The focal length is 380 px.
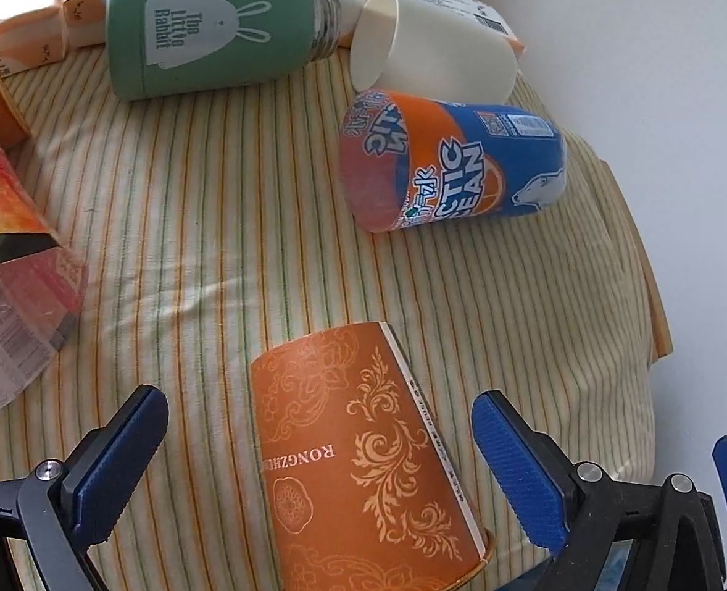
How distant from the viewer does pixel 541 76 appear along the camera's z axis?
2.851 ft

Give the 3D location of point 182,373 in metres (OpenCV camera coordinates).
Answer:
(-0.071, 0.032, 0.137)

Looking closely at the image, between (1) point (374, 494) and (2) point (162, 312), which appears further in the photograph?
(2) point (162, 312)

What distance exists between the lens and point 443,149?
0.14 meters

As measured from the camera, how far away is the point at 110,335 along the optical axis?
129 mm

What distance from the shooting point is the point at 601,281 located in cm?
24.8

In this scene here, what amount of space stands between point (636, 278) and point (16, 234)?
0.43 m

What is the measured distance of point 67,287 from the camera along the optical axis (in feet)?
0.37

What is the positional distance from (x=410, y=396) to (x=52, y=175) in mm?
192

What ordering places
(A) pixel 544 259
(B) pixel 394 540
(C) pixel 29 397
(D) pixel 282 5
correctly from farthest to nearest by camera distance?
(A) pixel 544 259
(D) pixel 282 5
(C) pixel 29 397
(B) pixel 394 540

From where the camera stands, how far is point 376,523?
3.41 inches

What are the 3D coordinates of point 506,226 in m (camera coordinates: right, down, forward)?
(0.094, -0.044, 0.232)

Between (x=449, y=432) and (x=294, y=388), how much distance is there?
0.10 m

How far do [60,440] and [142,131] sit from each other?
15.6 centimetres

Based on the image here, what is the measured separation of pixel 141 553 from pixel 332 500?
92mm

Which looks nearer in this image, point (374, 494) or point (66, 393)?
point (374, 494)

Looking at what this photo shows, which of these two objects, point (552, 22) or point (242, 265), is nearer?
point (242, 265)

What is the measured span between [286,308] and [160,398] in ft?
0.24

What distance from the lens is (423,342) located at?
0.18 meters

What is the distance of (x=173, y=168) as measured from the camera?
0.530ft

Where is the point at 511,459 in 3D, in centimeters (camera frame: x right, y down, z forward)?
(4.1, 4.4, 9.0)

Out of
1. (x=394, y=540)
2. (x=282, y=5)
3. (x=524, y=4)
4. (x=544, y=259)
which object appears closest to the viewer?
(x=394, y=540)

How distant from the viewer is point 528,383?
0.20 metres
